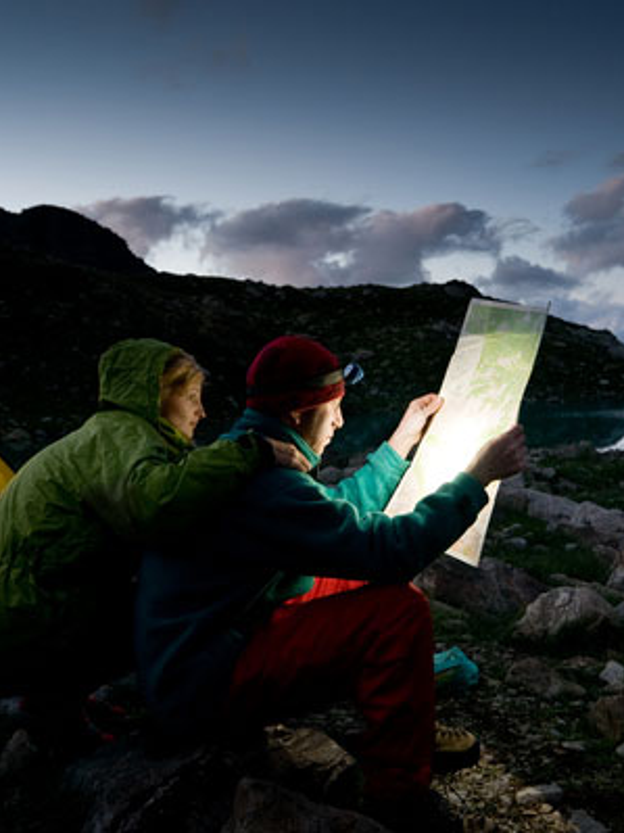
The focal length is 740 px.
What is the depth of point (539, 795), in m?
3.314
